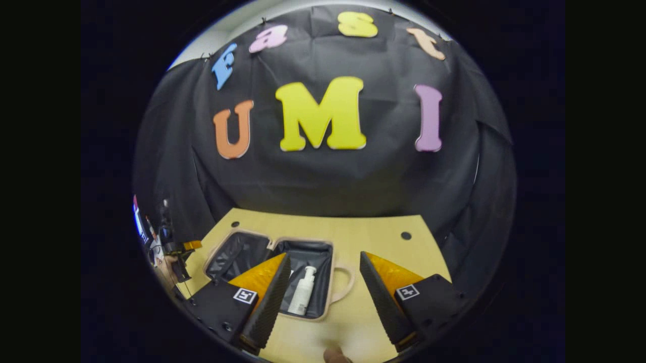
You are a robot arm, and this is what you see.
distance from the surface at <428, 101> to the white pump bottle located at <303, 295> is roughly 91.1 cm
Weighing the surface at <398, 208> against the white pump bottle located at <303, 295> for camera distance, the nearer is the white pump bottle located at <303, 295>.
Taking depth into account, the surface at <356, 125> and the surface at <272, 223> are 63.1 cm apart.
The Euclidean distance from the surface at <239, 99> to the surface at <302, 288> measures 92.1 cm.
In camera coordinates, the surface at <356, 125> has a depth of 59.9 cm.
